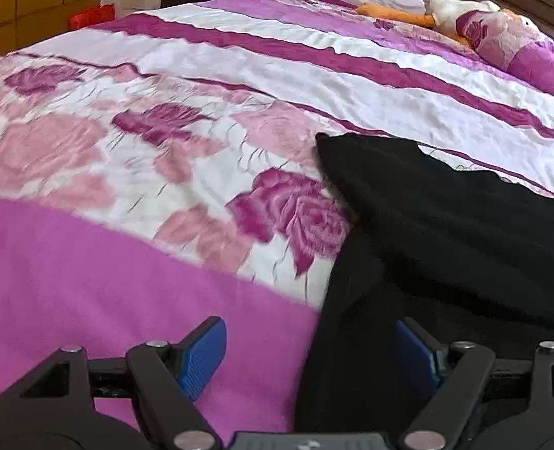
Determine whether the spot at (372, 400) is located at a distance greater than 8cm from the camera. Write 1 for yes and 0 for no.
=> 1
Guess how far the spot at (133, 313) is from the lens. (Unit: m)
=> 0.189m
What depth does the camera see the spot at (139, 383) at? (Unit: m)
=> 0.079m
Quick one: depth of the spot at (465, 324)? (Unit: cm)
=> 21.3cm
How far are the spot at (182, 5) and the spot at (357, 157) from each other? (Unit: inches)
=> 37.8in
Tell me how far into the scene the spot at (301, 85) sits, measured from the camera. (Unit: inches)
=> 19.2in
